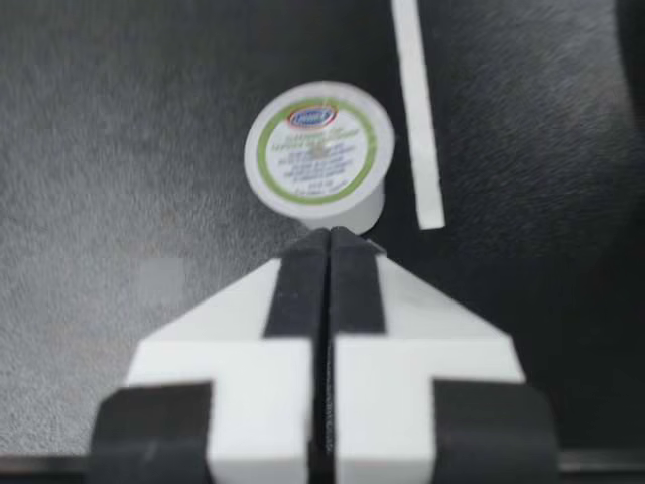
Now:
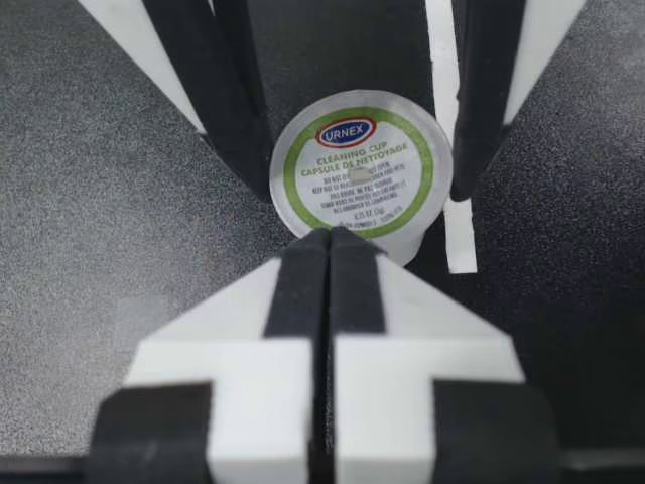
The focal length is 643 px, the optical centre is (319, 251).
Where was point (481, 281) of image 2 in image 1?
[448, 234]
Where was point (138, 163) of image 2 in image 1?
[152, 149]
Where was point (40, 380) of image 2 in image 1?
[78, 334]
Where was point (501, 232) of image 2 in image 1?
[463, 192]
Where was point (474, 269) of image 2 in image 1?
[442, 225]
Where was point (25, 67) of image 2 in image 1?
[49, 71]
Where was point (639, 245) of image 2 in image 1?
[578, 197]
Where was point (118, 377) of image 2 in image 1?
[144, 328]
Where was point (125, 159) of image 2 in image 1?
[140, 147]
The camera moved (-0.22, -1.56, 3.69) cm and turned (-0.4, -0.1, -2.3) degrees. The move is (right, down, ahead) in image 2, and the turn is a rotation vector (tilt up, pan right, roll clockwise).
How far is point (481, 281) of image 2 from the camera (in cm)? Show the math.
In image 1: (448, 234)
Lens distortion: small
Corrected for the turn = (448, 234) rotated by (0.4, 0.1, 2.3) degrees = (450, 235)
Disparity in y = 235 - 281 = -46 px
Pixels from centre = 235 - 251 = -16 px
Depth = (focal length * move down - pixels from centre * move ahead) / disparity = (643 * (-1.56) - (-16) * 3.69) / (-46) = (-1003.08 - (-59.04)) / (-46) = -944.04 / (-46) = 20.5 cm
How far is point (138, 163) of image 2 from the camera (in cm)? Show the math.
In image 1: (152, 149)
Lens distortion: small
Corrected for the turn = (152, 149) rotated by (0.4, 0.1, 2.3) degrees = (157, 138)
Disparity in y = 138 - 163 = -25 px
Pixels from centre = 138 - 251 = -113 px
Depth = (focal length * move down - pixels from centre * move ahead) / disparity = (643 * (-1.56) - (-113) * 3.69) / (-25) = (-1003.08 - (-416.97)) / (-25) = -586.11 / (-25) = 23.4 cm
